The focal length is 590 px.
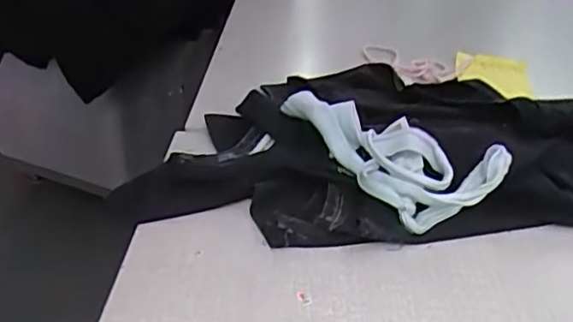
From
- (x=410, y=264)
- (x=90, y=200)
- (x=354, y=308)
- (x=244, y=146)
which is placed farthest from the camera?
(x=90, y=200)

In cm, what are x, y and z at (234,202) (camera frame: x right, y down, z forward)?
(-5.9, 4.7, 67.3)

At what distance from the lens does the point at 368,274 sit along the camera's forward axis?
1.942ft

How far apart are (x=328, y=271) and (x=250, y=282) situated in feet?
0.27

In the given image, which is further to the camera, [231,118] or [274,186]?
[231,118]

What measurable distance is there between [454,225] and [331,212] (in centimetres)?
13.9

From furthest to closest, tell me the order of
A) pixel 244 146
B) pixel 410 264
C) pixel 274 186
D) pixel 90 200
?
pixel 90 200, pixel 244 146, pixel 274 186, pixel 410 264

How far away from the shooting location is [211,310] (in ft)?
1.76

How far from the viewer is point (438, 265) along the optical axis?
613mm

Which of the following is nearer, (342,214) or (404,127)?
(342,214)

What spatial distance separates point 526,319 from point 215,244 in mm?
314

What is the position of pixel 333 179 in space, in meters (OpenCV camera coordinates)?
(0.054, 0.021, 0.686)

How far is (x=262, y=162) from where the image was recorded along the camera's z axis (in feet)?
2.39

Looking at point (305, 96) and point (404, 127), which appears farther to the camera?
point (305, 96)

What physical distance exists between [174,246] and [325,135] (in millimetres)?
230

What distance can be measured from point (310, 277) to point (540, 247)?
0.27 m

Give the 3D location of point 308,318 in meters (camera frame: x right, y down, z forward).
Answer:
(0.020, 0.142, 0.532)

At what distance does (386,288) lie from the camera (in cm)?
57.4

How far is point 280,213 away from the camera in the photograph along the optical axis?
25.94 inches

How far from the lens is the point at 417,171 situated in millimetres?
697

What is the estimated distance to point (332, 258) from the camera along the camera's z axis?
2.005 ft

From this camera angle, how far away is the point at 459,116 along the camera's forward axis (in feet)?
2.70
